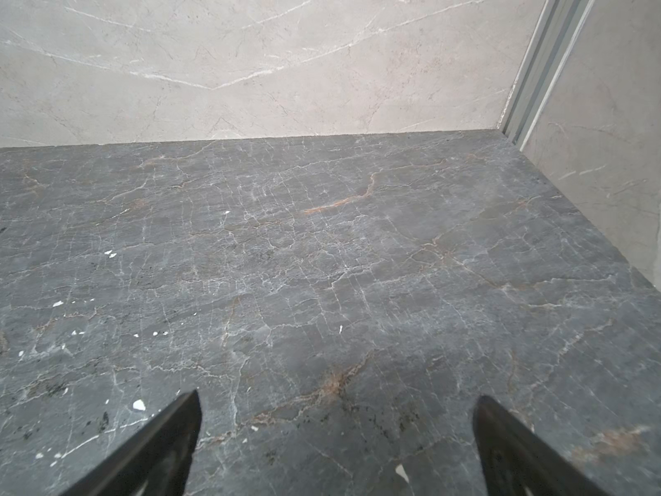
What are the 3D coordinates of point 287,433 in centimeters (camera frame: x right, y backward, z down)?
(-2.5, -16.4, 10.2)

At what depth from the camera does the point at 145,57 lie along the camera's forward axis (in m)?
0.36

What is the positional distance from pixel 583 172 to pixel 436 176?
0.618 ft

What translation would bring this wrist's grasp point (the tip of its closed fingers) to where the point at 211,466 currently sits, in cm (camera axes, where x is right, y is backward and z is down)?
(-6.6, -6.1, 6.2)

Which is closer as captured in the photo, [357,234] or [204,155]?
[357,234]

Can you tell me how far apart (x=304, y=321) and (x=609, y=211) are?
14.48 inches

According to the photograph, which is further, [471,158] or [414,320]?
[471,158]

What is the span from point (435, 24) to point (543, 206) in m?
0.25

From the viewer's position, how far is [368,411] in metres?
0.17

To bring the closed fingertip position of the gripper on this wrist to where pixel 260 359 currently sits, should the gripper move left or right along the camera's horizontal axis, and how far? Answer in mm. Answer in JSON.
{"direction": "left", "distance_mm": 49}

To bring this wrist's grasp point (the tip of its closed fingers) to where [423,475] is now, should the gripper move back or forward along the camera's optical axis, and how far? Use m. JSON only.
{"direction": "forward", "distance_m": 0.055}

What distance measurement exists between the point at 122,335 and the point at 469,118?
49.3cm

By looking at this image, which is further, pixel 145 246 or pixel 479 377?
pixel 145 246

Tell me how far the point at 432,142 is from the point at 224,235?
0.995 feet

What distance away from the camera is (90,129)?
1.347 ft

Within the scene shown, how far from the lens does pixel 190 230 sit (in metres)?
0.28

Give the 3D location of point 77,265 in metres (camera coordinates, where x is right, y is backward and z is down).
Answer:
(-0.226, -0.255, 0.015)

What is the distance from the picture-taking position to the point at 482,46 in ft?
1.20

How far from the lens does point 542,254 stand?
0.823 ft

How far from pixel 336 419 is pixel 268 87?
0.39 m

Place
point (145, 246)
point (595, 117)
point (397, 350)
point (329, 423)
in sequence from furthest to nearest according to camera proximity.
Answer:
point (595, 117)
point (145, 246)
point (397, 350)
point (329, 423)

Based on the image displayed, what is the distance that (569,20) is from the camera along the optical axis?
0.34 m

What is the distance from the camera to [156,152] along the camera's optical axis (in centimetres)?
39.0

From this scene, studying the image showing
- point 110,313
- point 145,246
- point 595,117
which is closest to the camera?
point 110,313

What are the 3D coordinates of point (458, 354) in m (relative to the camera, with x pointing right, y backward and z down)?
(0.089, -0.193, 0.069)

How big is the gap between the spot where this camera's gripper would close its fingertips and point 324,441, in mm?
86

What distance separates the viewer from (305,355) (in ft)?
0.64
